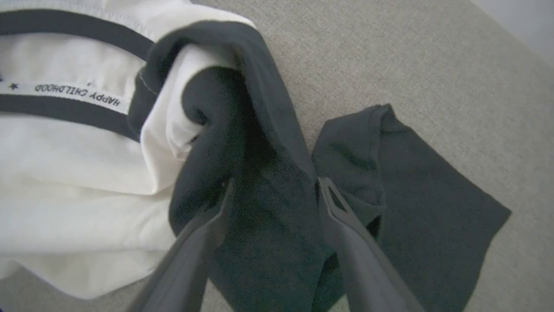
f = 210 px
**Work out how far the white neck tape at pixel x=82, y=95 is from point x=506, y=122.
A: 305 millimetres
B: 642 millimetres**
A: 305 millimetres

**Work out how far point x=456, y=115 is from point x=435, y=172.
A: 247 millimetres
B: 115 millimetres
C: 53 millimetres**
C: 53 millimetres

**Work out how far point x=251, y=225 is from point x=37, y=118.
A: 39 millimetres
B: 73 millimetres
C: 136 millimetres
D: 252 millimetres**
C: 136 millimetres

